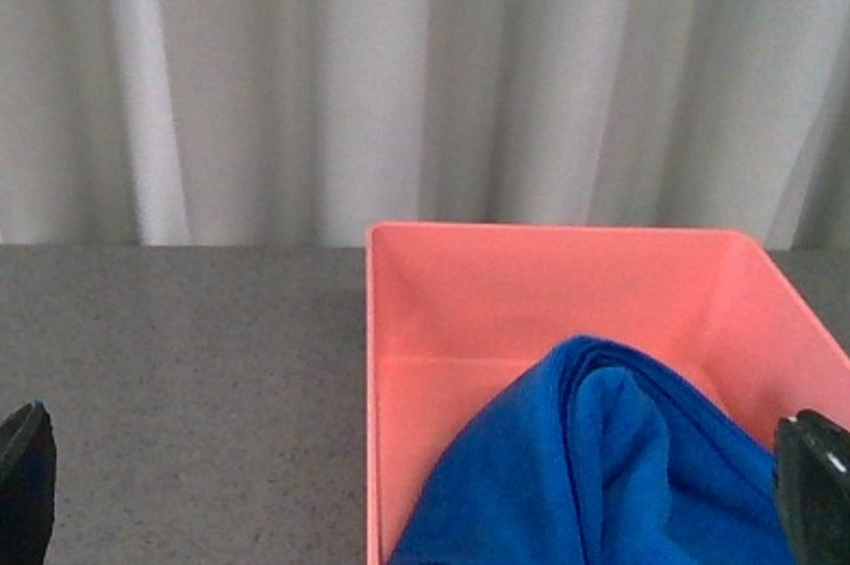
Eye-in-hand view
Compared with the fingertips, the blue towel @ (601,505) sits off to the side by twelve centimetres right.
Along the tool axis, the blue towel @ (601,505) sits beyond the tool tip by twenty-one centimetres.
